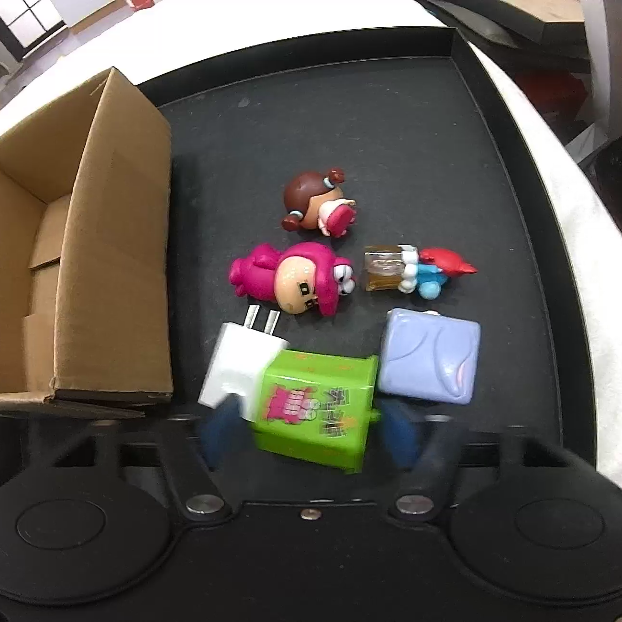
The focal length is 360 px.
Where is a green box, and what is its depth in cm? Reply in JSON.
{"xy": [314, 402], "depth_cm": 13.9}
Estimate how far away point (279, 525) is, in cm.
5.3
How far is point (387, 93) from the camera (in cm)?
23.2
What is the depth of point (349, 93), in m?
0.236
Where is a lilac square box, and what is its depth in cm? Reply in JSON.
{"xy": [429, 359], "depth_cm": 14.5}
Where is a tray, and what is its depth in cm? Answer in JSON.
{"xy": [396, 119], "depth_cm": 22.4}
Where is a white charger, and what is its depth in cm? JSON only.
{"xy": [238, 363], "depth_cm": 17.6}
